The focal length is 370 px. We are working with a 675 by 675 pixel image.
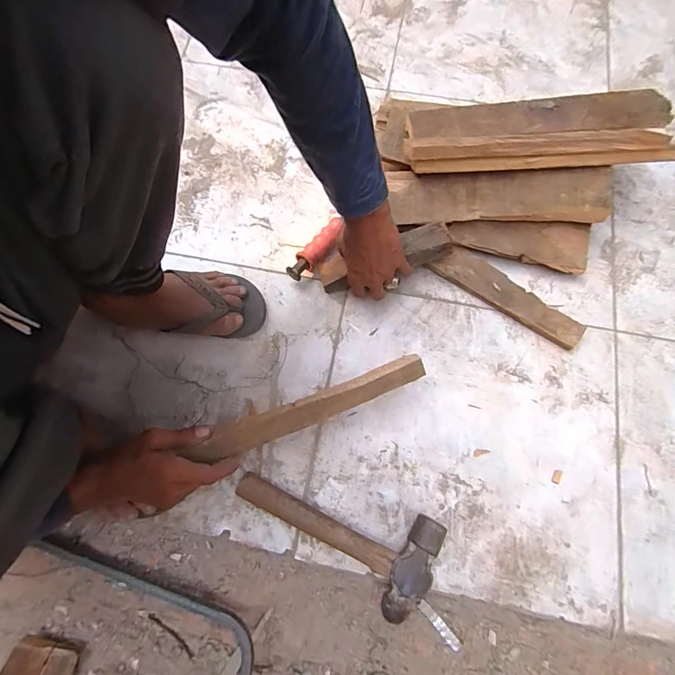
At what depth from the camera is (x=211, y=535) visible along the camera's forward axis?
475 millimetres

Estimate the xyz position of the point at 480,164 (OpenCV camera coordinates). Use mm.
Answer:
(192, -233, 499)

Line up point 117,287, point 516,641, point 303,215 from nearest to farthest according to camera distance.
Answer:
point 117,287, point 516,641, point 303,215

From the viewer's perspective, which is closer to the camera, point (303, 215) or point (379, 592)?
point (379, 592)

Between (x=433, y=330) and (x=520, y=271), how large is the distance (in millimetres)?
170

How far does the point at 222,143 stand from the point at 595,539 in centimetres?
82.1

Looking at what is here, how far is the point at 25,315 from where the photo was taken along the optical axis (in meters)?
0.336

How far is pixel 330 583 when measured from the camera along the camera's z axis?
0.469 m

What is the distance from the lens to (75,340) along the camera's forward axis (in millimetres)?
546

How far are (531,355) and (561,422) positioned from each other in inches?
3.89

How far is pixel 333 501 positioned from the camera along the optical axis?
0.483 meters

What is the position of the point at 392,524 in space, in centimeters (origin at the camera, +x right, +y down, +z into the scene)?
(7.1, 24.1, 47.6)

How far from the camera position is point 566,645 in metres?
0.445

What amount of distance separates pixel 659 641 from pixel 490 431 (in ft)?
0.972

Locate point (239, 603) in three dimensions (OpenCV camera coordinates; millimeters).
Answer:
(-122, 329, 458)

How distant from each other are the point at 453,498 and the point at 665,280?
47.0cm

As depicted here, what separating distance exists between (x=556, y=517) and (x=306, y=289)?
0.458m

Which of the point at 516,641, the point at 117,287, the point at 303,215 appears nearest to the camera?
the point at 117,287

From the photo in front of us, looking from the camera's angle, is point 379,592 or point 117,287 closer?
point 117,287

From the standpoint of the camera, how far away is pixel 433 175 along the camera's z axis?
527 mm

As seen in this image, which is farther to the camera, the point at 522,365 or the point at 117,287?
the point at 522,365

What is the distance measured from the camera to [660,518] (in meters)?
0.475

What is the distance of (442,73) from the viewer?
70.0cm
